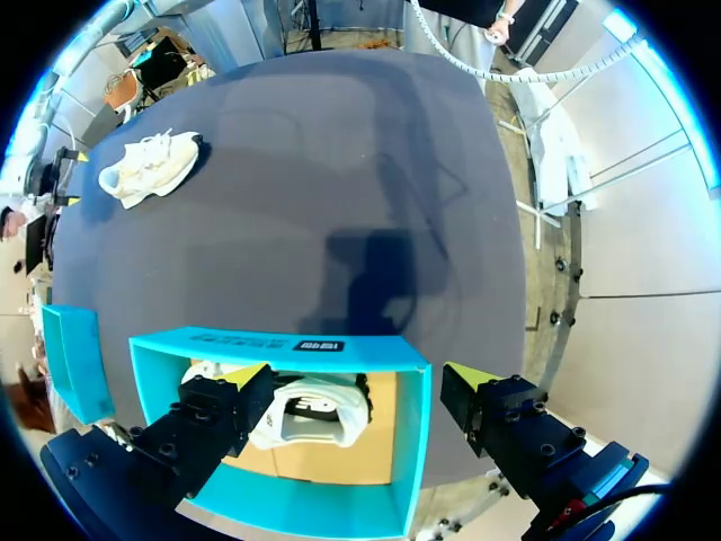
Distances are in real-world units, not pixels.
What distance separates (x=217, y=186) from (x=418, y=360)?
0.419 meters

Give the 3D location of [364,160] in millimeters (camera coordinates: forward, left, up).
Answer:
(360, -9, 189)

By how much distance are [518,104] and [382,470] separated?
218.8 cm

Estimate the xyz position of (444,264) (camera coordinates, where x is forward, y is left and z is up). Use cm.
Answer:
(34.9, -13.1, 1.7)

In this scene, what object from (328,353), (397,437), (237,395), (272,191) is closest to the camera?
(237,395)

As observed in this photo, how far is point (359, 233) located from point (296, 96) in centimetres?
32.8

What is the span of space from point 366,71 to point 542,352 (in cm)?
160.8

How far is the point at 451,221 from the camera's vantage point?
0.354 meters

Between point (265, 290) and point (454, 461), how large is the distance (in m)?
0.462

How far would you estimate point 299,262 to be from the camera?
1.136ft

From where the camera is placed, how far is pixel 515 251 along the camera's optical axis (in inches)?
13.89

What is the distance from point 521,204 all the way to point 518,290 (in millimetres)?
1147

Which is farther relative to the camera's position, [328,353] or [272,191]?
[272,191]

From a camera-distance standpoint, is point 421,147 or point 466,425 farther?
point 421,147

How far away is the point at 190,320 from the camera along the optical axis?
337 millimetres

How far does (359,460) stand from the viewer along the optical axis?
317 mm

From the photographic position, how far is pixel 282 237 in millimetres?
349

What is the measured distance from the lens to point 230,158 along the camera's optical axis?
0.360m

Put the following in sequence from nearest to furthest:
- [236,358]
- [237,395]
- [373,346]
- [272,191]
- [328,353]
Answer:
[237,395]
[236,358]
[328,353]
[373,346]
[272,191]

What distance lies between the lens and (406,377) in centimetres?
27.4

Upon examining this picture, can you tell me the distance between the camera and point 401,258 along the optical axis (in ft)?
1.143

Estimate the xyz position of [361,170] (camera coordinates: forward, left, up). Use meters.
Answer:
(0.359, -0.004, 0.169)

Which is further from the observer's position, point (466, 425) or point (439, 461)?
point (439, 461)
